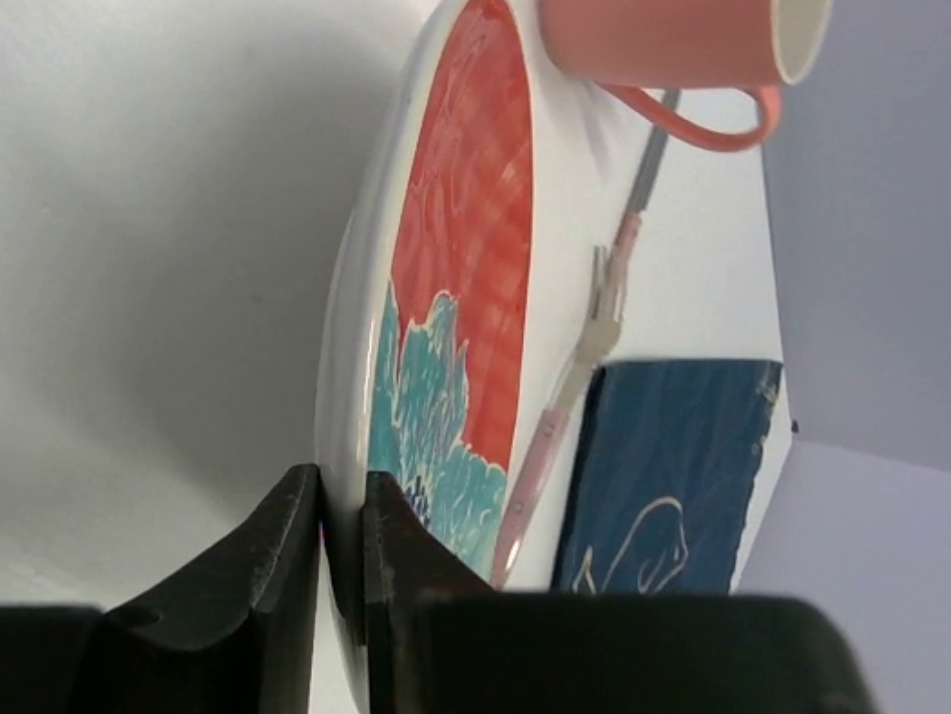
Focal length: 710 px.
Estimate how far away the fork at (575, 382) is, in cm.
42.0
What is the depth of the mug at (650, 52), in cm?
29.5
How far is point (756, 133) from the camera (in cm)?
32.5
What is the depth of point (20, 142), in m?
0.171
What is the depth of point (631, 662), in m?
0.032
